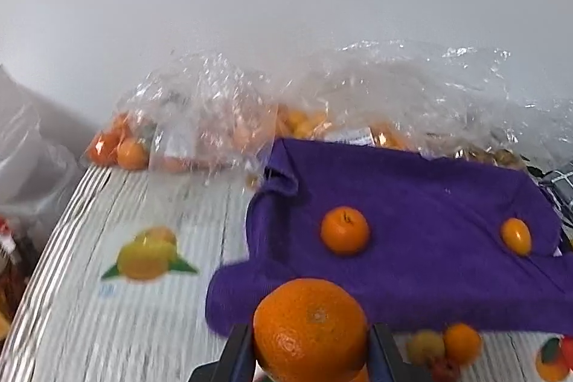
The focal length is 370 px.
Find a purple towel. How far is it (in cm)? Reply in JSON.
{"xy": [413, 244], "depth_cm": 34.9}
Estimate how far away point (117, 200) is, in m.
0.352
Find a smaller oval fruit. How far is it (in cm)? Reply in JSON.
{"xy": [517, 236], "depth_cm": 34.7}
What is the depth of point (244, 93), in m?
0.388
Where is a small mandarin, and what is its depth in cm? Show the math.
Position in the image: (345, 230)
Endpoints: (320, 231), (370, 231)
Apparent size = 370 − 320 = 50 px
Actual size ≈ 4.3 cm
Distance = focal length × actual size / apparent size = 370 × 4.3 / 50 = 31.8 cm
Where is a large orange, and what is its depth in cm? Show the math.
Position in the image: (310, 336)
Endpoints: (253, 337), (367, 337)
Apparent size = 367 − 253 = 114 px
Actual size ≈ 3.6 cm
Distance = focal length × actual size / apparent size = 370 × 3.6 / 114 = 11.7 cm
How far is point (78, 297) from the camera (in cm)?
26.6
